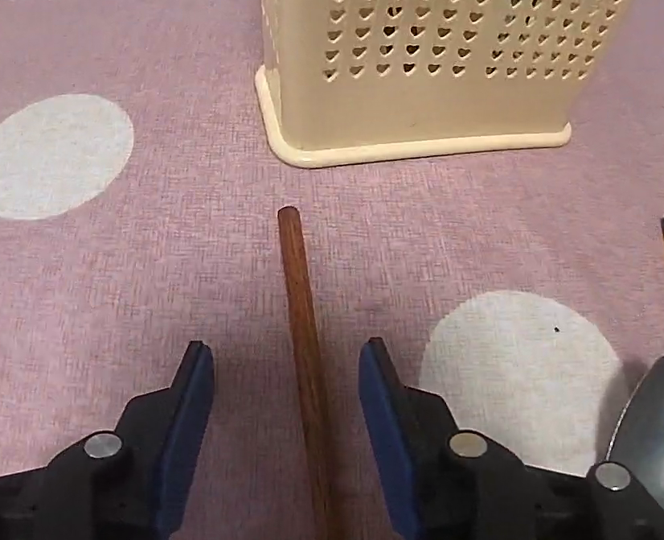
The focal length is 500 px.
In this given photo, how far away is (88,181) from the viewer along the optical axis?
0.521ft

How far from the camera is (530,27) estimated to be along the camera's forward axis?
139mm

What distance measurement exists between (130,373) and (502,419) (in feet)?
0.341

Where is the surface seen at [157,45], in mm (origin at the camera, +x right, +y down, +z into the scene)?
(-82, -106, 206)

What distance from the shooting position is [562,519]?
70 millimetres

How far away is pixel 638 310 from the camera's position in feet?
0.505

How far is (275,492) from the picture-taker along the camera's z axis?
0.374 ft

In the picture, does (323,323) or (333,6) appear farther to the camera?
(323,323)

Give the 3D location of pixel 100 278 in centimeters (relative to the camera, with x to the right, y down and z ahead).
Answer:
(-7.1, 0.3, 14.0)

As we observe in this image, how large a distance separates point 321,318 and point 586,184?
127 mm

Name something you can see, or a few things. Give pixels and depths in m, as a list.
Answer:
- cream basket (447, 10): 0.129 m
- pink spotted tabletop (93, 331): 0.130 m
- brown chopstick (314, 412): 0.125 m

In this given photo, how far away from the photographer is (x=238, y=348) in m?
0.134

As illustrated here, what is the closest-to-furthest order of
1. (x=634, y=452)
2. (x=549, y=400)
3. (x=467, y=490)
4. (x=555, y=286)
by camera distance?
(x=467, y=490)
(x=634, y=452)
(x=549, y=400)
(x=555, y=286)

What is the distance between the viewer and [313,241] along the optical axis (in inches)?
6.14

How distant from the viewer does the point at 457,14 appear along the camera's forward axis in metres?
0.130

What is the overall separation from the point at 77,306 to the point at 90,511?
8.7cm

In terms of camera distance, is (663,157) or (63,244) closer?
(63,244)

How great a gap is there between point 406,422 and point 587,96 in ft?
0.696
